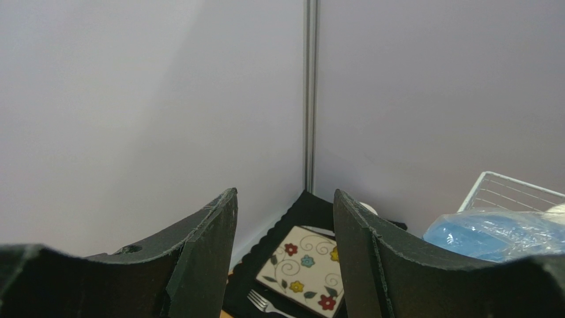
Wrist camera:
<question>Calculate the distance from the fork at [264, 303] to the flowered tile at [305, 268]. In centimetres, please. Use a full sentence.</question>
<answer>A string stretched from the fork at [264, 303] to the flowered tile at [305, 268] would measure 13.3 centimetres.</answer>
<question>Please give distance of the point at [77, 162] from the point at [196, 279]. In centimetres, please. Use a full sentence.</question>
<answer>In the real scene, the point at [77, 162] and the point at [196, 279] are separated by 43.7 centimetres, point to point.</answer>
<question>Work out how far the fork at [264, 303] is from the camera's viewpoint. In centimetres, please. Use a full sentence.</question>
<answer>From the viewpoint of this photo, the fork at [264, 303] is 65.6 centimetres away.</answer>
<question>Does the flowered tile at [305, 268] or the point at [373, 182] sit farther from the camera? Use a full sentence.</question>
<answer>Between the flowered tile at [305, 268] and the point at [373, 182], the more distant from the lens is the point at [373, 182].</answer>
<question>Which object lies further away from the lens, the point at [378, 119] or the point at [368, 253]? Use a full sentence.</question>
<answer>Of the point at [378, 119] and the point at [368, 253], the one farther from the camera is the point at [378, 119].</answer>
<question>Which is nearer to the camera, would you say: the point at [196, 279] or the point at [311, 212]? Use a full sentence.</question>
<answer>Depth-wise, of the point at [196, 279] and the point at [311, 212], the nearer is the point at [196, 279].</answer>
